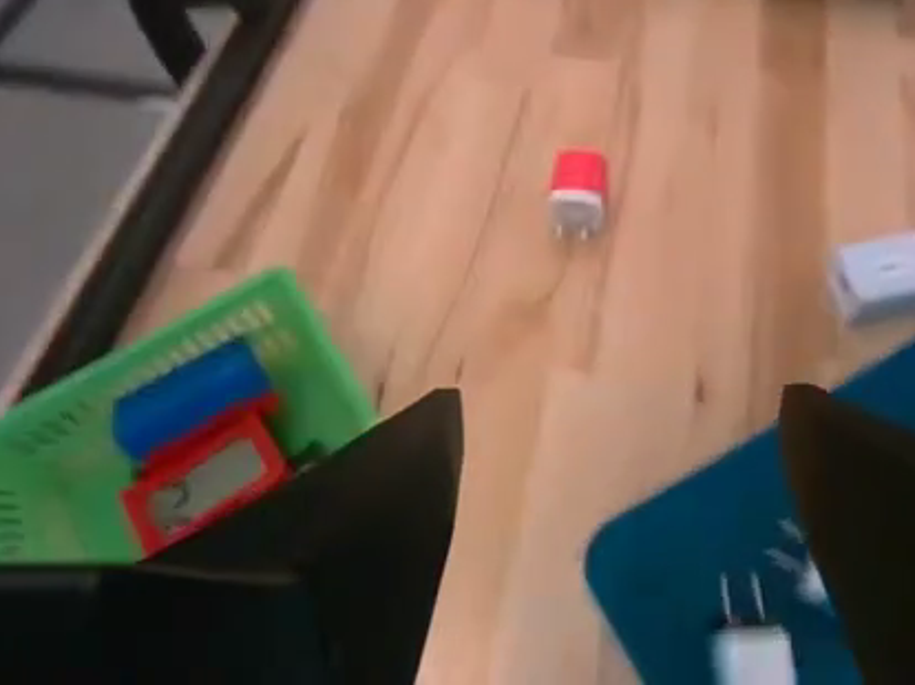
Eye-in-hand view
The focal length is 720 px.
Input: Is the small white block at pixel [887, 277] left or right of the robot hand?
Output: right
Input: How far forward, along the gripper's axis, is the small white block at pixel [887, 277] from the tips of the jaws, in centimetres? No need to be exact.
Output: 24 cm
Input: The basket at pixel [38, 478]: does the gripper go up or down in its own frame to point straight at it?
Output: down
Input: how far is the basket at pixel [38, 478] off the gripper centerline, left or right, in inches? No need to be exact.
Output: 10 in to the left
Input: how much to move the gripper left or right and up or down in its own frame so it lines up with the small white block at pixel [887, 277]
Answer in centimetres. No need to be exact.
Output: 15 cm to the right, then 6 cm down
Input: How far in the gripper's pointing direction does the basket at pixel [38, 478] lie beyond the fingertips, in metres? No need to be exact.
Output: 0.17 m
